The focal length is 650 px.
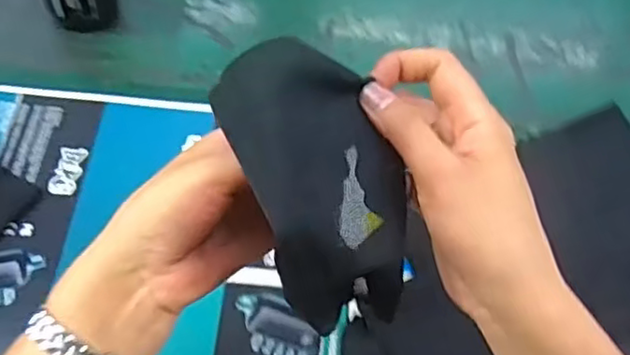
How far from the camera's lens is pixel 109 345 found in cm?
31.3

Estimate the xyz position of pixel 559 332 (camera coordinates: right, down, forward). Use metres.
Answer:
(0.110, 0.069, 0.292)

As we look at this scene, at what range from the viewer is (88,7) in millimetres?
567

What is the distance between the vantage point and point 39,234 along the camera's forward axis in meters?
0.49

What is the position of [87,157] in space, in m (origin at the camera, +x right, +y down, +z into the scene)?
(-0.182, -0.016, 0.521)

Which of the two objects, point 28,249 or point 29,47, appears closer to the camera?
point 28,249

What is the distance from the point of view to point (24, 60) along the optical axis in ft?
1.87

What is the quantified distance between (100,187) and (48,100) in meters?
0.10

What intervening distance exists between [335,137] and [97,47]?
14.25 inches

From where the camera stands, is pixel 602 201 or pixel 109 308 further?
pixel 602 201

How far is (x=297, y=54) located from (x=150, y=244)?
0.377 ft

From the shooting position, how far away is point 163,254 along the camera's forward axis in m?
0.32

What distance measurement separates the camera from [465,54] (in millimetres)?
623

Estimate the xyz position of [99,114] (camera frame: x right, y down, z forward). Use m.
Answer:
(-0.179, -0.053, 0.542)

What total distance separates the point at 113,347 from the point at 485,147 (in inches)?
7.99

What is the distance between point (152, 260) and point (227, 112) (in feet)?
0.26

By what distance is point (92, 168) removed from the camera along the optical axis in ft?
1.70

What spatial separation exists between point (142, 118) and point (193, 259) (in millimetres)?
244

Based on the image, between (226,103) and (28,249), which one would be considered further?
(28,249)

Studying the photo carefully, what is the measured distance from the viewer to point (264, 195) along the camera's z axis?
0.29 meters

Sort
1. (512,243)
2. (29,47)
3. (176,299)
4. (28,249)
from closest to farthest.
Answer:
(512,243)
(176,299)
(28,249)
(29,47)

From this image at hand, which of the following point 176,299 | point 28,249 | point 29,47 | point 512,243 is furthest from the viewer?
point 29,47

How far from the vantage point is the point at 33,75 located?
561mm
